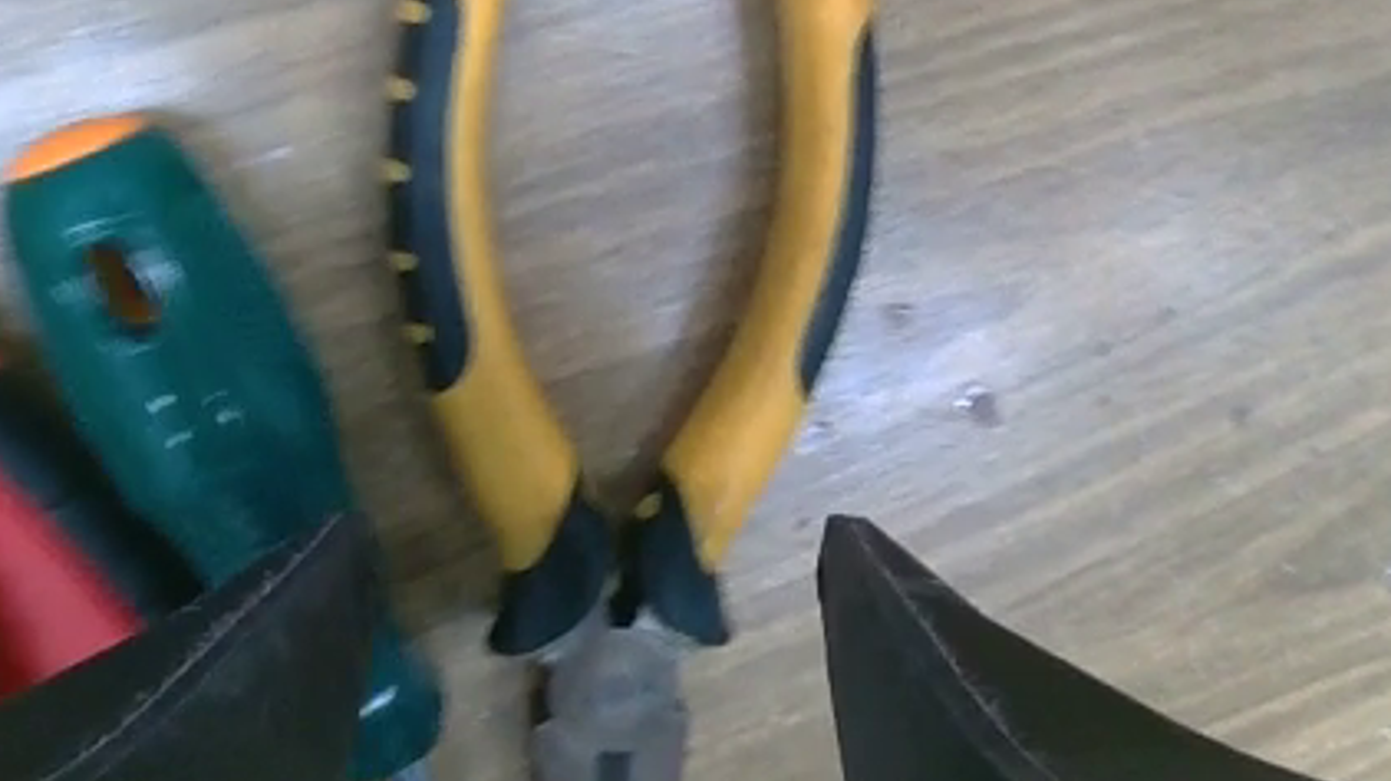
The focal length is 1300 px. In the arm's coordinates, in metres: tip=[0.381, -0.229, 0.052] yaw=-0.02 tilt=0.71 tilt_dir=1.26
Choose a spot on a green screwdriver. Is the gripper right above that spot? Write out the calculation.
Green screwdriver: pixel (179, 337)
Spot straight below the gripper: (559, 501)
Offset right in the picture ≈ -0.045 m
Offset up in the picture ≈ 0.026 m
Picture right, in the arm's axes = (cos(yaw), sin(yaw)) = (cos(-0.02), sin(-0.02)) = (1.000, -0.020)
Picture up, in the arm's axes = (-sin(yaw), cos(yaw)) = (0.020, 1.000)
Move = offset right × picture right + offset up × picture up = -0.045 × (1.000, -0.020) + 0.026 × (0.020, 1.000) = (-0.044, 0.027) m
New position = tip + move = (0.381, -0.229) + (-0.044, 0.027) = (0.337, -0.202) m
Length of the move = √((-0.044)² + 0.027²) = 0.052 m
Lined up (within 0.02 m)? 0.052 ≥ 0.02, so no
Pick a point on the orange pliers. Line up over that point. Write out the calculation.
Orange pliers: pixel (479, 337)
Spot straight below the gripper: (559, 501)
Offset right in the picture ≈ -0.010 m
Offset up in the picture ≈ 0.023 m
Picture right, in the arm's axes = (cos(yaw), sin(yaw)) = (cos(-0.02), sin(-0.02)) = (1.000, -0.020)
Picture up, in the arm's axes = (-sin(yaw), cos(yaw)) = (0.020, 1.000)
Move = offset right × picture right + offset up × picture up = -0.010 × (1.000, -0.020) + 0.023 × (0.020, 1.000) = (-0.010, 0.023) m
New position = tip + move = (0.381, -0.229) + (-0.010, 0.023) = (0.371, -0.206) m
Length of the move = √((-0.010)² + 0.023²) = 0.025 m
Lined up already (within 0.02 m)? 0.025 ≥ 0.02, so no
